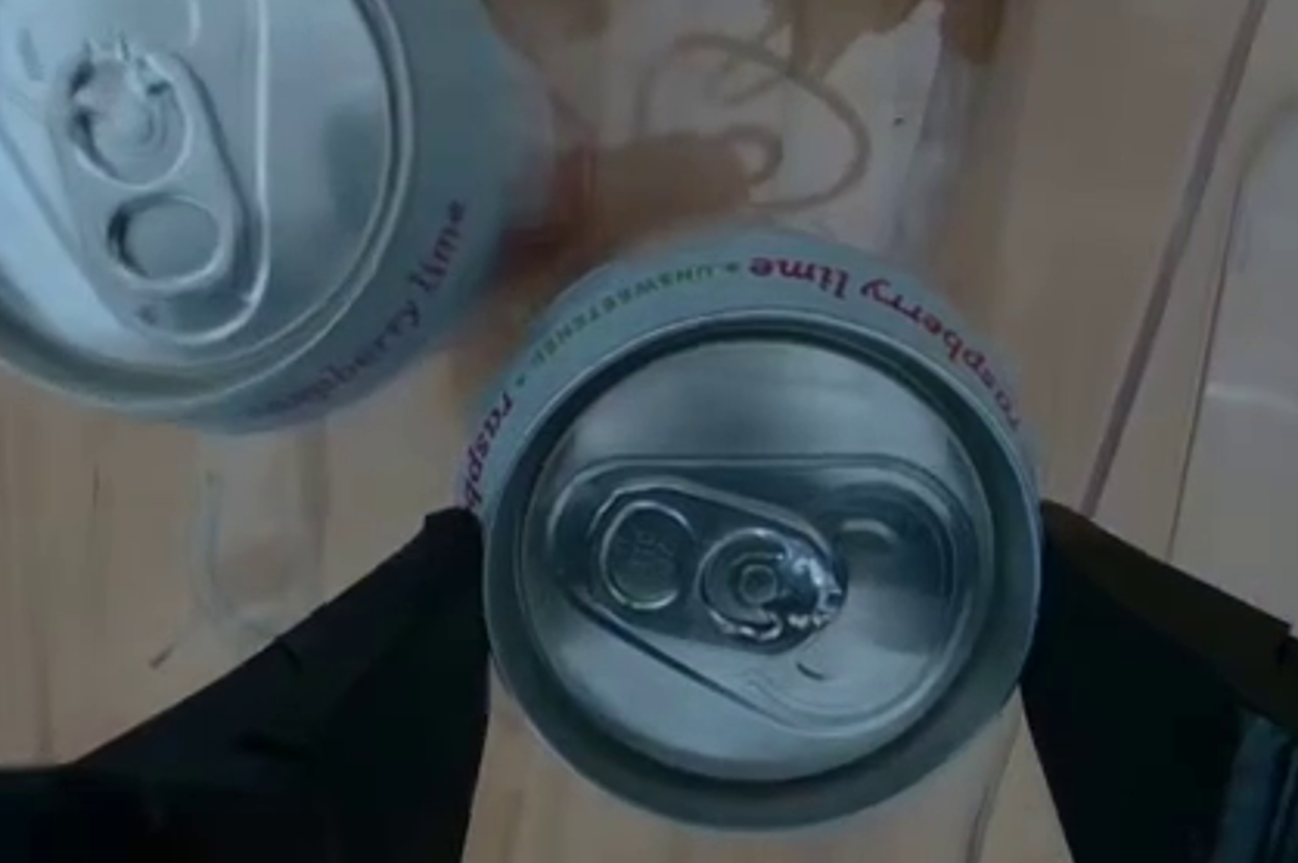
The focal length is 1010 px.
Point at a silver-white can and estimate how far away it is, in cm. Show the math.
Position in the image: (753, 488)
Edge pixels: (695, 244), (819, 821)
Span in pixels = sqrt((819 - 695)^2 + (821 - 244)^2) = 590 px
True span: about 5.7 cm
Depth = focal length * true span / span in pixels = 1010 * 5.7 / 590 = 9.8 cm
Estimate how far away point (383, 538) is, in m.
0.23
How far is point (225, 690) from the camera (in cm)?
6.9
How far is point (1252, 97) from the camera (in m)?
0.20
